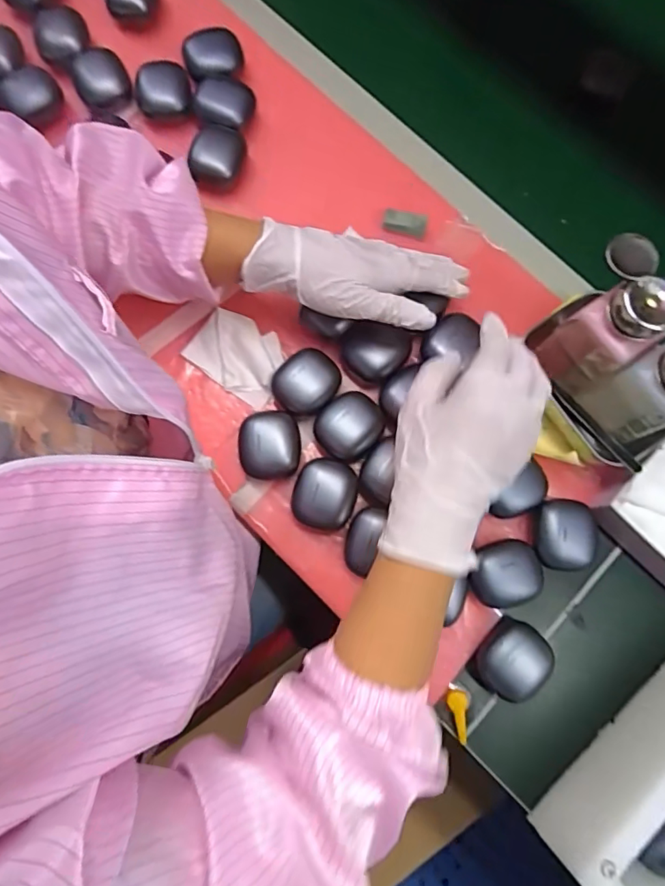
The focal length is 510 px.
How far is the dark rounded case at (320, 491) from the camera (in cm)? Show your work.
Opposite edges: (325, 458), (325, 532)
Physical size ~ 6.2 cm
Size in pixels = 532 - 458 = 74 px
Distance from the camera = focal length * physical size / size in pixels = 510 * 6.2 / 74 = 42.7 cm
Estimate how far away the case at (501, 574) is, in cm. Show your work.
Opposite edges: (468, 577), (543, 577)
Physical size ~ 6.0 cm
Size in pixels = 543 - 468 = 75 px
Distance from the camera = focal length * physical size / size in pixels = 510 * 6.0 / 75 = 40.8 cm
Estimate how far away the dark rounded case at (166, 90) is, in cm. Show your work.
Opposite edges: (162, 60), (162, 121)
Physical size ~ 5.9 cm
Size in pixels = 121 - 60 = 61 px
Distance from the camera = focal length * physical size / size in pixels = 510 * 5.9 / 61 = 49.3 cm
